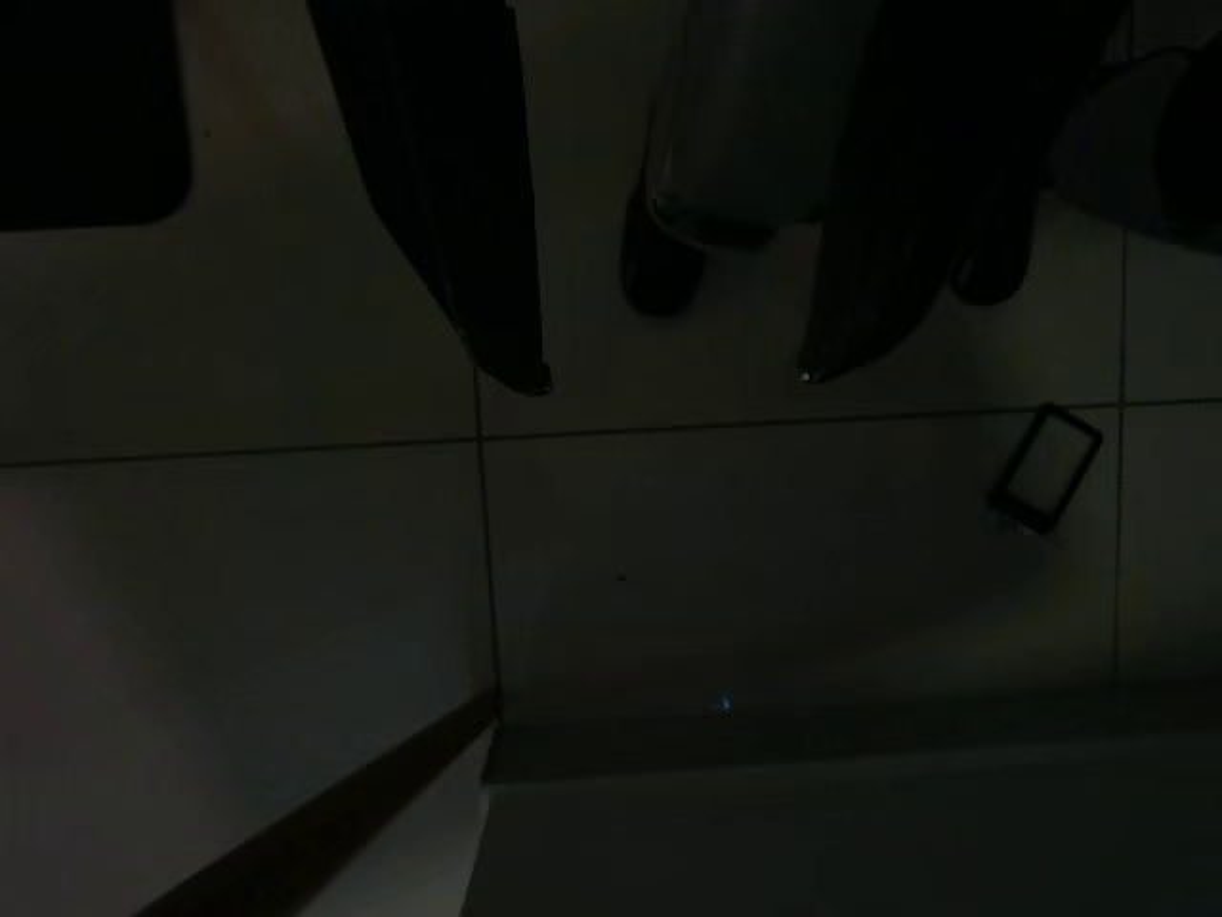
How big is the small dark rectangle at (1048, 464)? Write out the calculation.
Real size ≈ 11.0 cm
Opposite edges: (1016, 521), (1076, 417)
Size in the image = √((1076 - 1016)² + (521 - 417)²) = 120 px
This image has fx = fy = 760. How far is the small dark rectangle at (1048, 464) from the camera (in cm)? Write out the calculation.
Distance = focal length · real size / size in the image = 760 · 11.0 / 120 = 69.7 cm
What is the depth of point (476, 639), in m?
0.708
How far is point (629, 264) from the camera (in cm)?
64.9
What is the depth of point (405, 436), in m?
0.686
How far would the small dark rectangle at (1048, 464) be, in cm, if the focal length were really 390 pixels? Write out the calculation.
Distance = focal length · real size / size in the image = 390 · 11.0 / 120 = 35.8 cm
